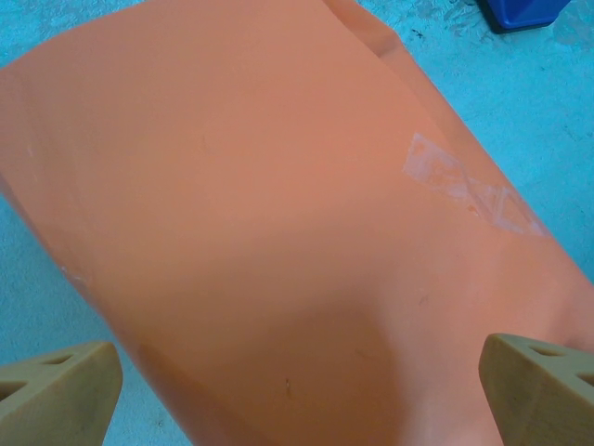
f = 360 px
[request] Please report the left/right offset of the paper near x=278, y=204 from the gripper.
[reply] 0.6 centimeters left.
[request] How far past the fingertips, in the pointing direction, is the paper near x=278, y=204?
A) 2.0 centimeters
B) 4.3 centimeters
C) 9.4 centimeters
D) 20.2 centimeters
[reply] B)
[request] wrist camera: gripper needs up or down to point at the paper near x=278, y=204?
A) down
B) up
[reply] B)
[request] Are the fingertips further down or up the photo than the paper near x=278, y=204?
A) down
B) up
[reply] A)
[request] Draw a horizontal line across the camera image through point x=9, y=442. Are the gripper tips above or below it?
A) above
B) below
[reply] A)
